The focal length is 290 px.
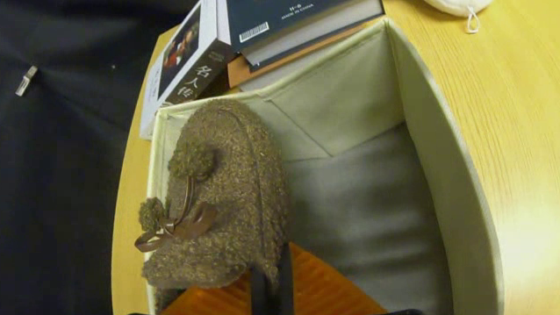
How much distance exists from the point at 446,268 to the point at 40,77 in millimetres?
1108

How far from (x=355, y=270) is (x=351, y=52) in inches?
9.38

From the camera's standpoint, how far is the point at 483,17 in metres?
0.282

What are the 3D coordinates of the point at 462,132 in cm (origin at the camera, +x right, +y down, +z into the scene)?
(19.9, -2.7, 26.9)

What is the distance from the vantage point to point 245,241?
120 millimetres

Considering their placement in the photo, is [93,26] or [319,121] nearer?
[319,121]

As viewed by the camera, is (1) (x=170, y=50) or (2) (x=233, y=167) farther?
(1) (x=170, y=50)

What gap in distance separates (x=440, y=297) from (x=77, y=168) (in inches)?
38.50

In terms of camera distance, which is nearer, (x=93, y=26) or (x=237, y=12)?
(x=237, y=12)

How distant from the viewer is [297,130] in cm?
25.1

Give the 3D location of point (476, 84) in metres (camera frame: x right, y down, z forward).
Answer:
(0.233, -0.092, 0.273)

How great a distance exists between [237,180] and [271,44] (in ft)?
0.698

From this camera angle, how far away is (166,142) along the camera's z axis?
220 mm

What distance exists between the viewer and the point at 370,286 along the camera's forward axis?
10.12 inches

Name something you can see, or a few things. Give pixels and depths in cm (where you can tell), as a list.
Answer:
- fuzzy brown shoe (224, 199): 13.5 cm
- wooden table (549, 93)
- storage box (447, 154)

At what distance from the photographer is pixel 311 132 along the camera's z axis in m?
0.259

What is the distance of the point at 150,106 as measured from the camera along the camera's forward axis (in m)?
0.484

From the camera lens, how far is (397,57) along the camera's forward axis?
170mm
